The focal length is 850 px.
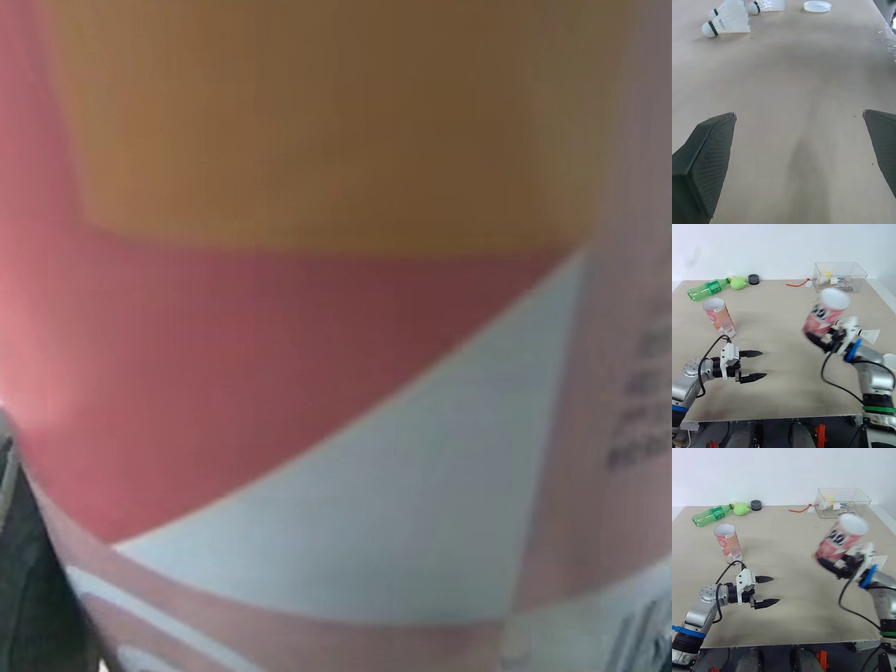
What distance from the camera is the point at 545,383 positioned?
0.162ft

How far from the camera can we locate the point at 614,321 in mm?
48

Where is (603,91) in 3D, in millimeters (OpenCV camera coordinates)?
(12, -11, 40)

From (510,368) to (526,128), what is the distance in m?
0.014

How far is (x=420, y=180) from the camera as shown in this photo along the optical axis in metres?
0.041

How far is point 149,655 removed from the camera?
0.060 meters

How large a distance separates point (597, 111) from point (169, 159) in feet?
0.068

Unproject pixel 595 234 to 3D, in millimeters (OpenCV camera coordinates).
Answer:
(13, -5, 44)

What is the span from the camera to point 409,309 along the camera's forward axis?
4.5 centimetres

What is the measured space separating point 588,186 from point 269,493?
0.026m

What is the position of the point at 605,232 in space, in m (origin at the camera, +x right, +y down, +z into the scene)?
(0.014, -0.005, 0.045)

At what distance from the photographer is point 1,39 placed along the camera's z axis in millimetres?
41

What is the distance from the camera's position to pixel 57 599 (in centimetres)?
6.7

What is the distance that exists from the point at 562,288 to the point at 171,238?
21mm

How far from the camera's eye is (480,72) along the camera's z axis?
0.039 metres

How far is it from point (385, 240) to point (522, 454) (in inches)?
0.69

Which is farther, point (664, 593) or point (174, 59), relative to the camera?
point (664, 593)

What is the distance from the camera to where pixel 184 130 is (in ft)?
0.134

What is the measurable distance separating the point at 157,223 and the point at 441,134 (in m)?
0.015
